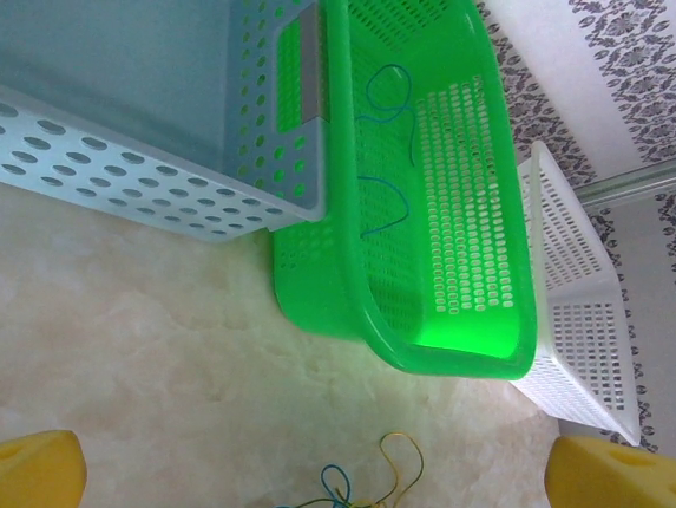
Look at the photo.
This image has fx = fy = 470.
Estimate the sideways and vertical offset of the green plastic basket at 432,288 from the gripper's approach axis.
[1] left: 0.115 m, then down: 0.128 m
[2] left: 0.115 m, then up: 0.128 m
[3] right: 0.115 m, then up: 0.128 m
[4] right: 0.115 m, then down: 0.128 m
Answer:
4
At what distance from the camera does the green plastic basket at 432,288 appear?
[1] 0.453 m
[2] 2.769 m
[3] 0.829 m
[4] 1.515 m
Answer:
1
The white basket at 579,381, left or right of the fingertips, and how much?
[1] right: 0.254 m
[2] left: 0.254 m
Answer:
1
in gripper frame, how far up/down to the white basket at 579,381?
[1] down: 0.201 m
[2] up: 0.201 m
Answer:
1
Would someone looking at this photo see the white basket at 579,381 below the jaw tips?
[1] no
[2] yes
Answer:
1
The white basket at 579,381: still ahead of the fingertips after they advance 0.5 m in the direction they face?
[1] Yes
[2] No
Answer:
2
